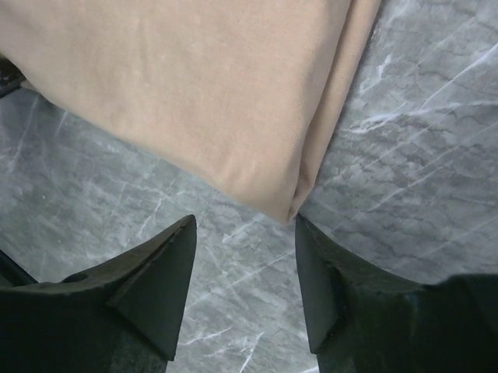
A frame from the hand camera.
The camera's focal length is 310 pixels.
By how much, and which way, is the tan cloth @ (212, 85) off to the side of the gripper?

left by 1.6 centimeters

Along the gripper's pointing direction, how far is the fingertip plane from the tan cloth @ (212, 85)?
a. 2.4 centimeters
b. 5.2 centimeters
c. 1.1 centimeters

b

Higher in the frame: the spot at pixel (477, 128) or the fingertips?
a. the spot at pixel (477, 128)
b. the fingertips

a

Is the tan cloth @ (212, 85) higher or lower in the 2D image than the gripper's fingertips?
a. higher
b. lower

a

